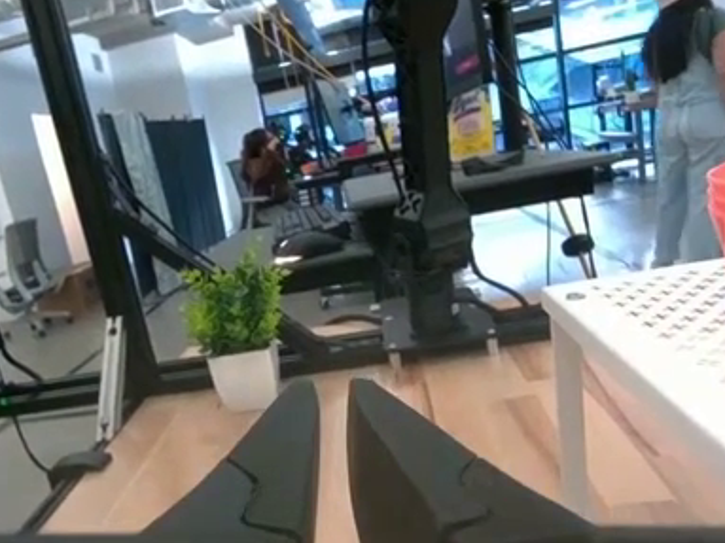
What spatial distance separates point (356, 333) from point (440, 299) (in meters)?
0.12

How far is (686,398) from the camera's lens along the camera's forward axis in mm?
212

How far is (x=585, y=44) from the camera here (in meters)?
5.00

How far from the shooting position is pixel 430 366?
673 millimetres

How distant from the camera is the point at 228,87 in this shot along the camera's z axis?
16.683 feet

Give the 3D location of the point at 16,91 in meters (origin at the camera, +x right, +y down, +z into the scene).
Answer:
(-2.728, -1.427, 4.568)

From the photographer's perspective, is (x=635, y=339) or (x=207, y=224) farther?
(x=207, y=224)

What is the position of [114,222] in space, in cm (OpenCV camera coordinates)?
(-28.0, -5.6, 66.7)

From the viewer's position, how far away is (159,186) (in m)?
5.18

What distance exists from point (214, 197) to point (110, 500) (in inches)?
199.09

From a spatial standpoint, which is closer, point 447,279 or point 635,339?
point 635,339

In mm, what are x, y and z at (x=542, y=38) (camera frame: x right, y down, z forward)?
(1345, -1775, 5014)

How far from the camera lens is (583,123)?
5.12 meters

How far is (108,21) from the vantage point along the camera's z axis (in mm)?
4771

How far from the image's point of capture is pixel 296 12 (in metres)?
4.82

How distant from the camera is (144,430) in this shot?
625 mm

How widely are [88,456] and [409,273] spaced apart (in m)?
0.39

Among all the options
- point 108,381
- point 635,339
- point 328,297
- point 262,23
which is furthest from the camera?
point 262,23

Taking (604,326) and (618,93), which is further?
(618,93)

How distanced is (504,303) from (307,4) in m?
4.63

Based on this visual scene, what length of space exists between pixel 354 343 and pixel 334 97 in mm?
3972

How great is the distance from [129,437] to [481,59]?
0.82 meters

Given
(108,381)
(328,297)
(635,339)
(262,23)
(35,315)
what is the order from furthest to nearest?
1. (262,23)
2. (35,315)
3. (328,297)
4. (108,381)
5. (635,339)
